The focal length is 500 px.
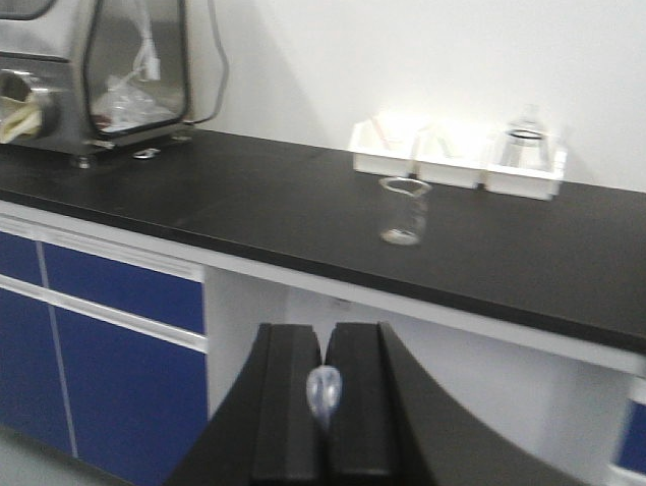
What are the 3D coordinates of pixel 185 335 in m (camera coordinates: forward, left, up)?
(0.941, 0.255, -0.172)

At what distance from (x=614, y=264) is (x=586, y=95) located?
0.563 m

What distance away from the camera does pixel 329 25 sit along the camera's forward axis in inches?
52.97

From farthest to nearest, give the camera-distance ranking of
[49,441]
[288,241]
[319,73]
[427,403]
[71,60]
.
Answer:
[319,73] > [49,441] > [71,60] > [288,241] > [427,403]

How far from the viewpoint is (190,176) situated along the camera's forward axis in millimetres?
1120

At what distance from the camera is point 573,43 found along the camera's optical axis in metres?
1.152

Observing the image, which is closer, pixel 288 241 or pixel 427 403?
pixel 427 403

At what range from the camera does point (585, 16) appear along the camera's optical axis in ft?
3.690

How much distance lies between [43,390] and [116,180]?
0.519 meters

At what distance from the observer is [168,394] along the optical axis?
3.336 ft

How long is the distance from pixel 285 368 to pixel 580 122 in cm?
130.9

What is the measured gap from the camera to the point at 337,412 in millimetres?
89

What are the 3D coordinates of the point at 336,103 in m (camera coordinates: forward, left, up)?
(1.415, -0.037, 0.397)

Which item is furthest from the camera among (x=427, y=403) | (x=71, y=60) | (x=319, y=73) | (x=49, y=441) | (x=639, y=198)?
(x=319, y=73)

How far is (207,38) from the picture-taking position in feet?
4.848

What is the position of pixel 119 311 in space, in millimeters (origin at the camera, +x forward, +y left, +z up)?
(983, 394, -132)

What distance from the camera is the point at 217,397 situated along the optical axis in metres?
0.981

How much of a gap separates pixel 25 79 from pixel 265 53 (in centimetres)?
64.0

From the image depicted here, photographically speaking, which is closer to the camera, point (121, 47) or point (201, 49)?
point (121, 47)

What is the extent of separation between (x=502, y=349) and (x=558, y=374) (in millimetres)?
108

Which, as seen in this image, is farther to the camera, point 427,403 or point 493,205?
point 493,205

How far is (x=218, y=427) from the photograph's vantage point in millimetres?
83

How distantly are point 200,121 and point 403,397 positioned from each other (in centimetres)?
154.2
